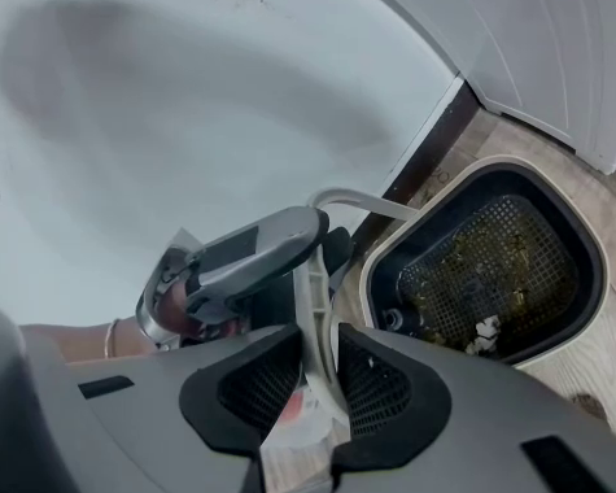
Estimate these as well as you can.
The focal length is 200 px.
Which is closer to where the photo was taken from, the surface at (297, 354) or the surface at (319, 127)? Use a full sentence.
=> Of the two, the surface at (297, 354) and the surface at (319, 127), the one nearest the camera is the surface at (297, 354).
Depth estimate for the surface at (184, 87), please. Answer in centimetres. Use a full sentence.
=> In this image, the depth of the surface at (184, 87) is roughly 18.5 cm.
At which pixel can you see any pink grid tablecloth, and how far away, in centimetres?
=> I don't see the pink grid tablecloth anywhere in the frame.
